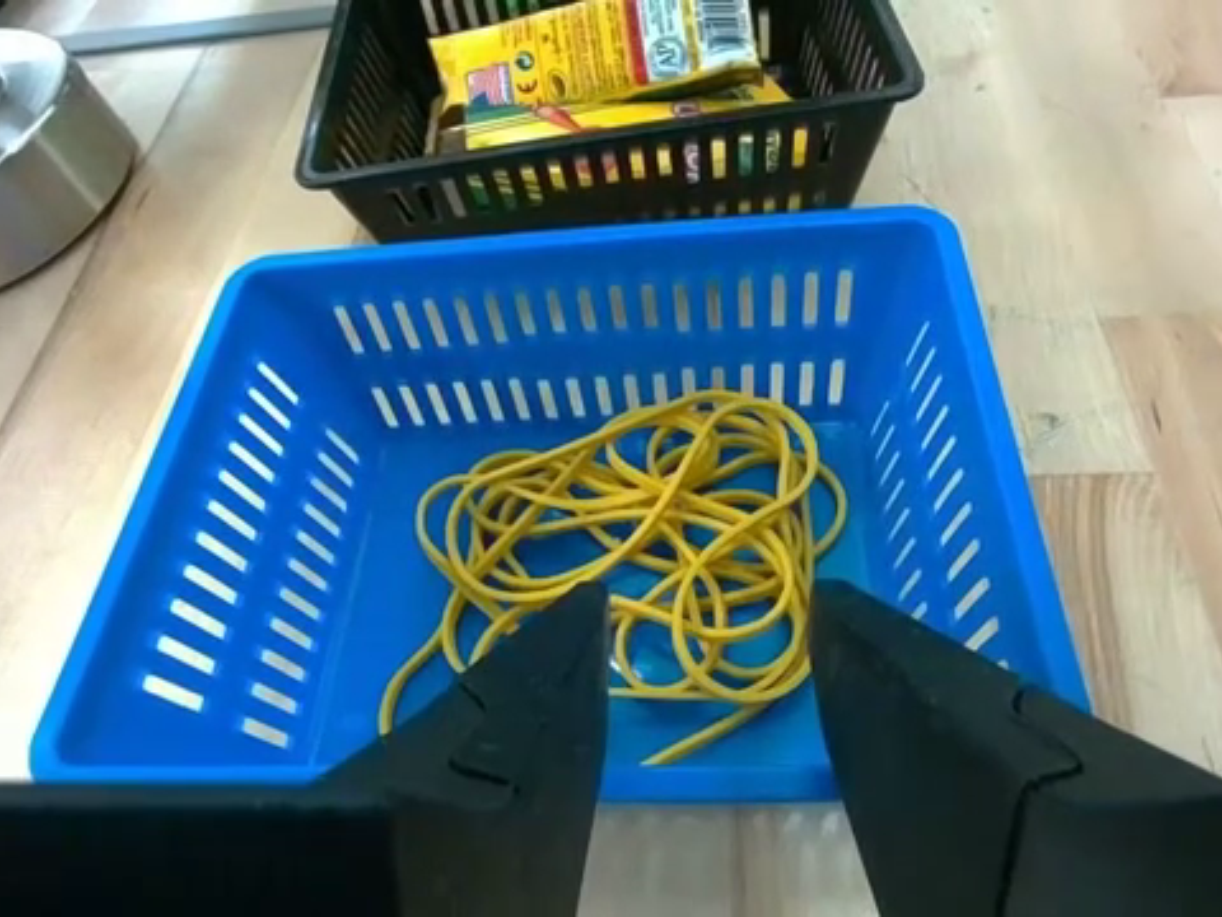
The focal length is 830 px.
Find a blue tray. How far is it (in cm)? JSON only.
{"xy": [395, 357], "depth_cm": 19.5}
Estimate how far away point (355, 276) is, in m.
0.18
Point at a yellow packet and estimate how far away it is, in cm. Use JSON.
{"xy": [599, 49], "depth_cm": 23.0}
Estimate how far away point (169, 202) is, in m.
0.29
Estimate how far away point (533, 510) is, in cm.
18.7
